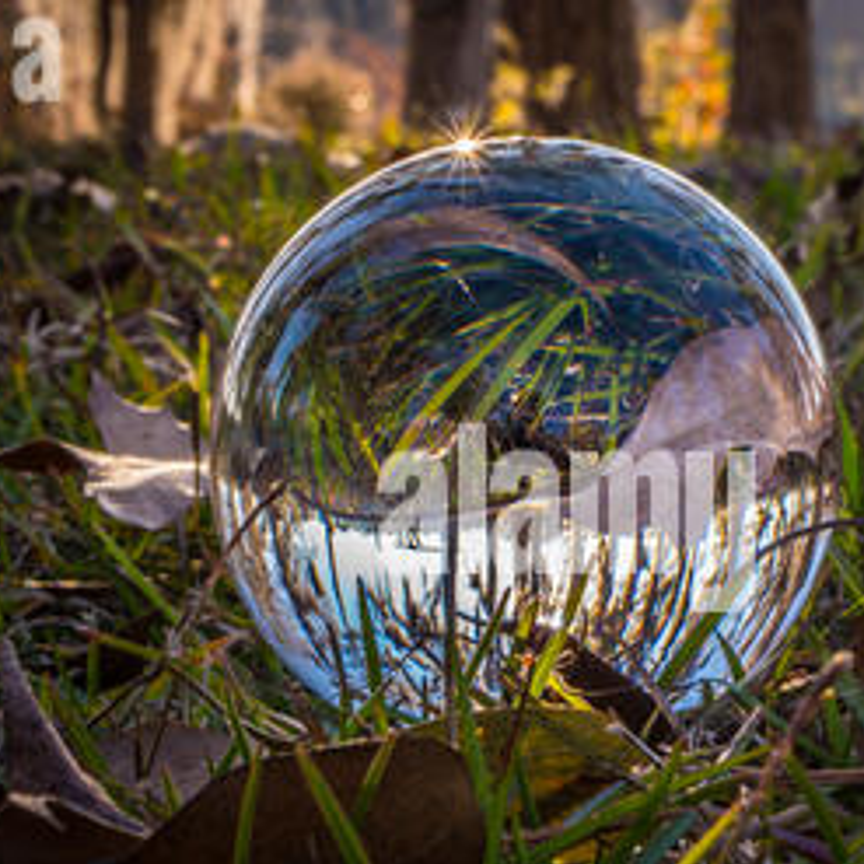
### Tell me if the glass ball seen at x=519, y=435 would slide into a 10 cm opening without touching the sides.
yes

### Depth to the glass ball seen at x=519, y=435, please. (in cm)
approximately 28.7 cm

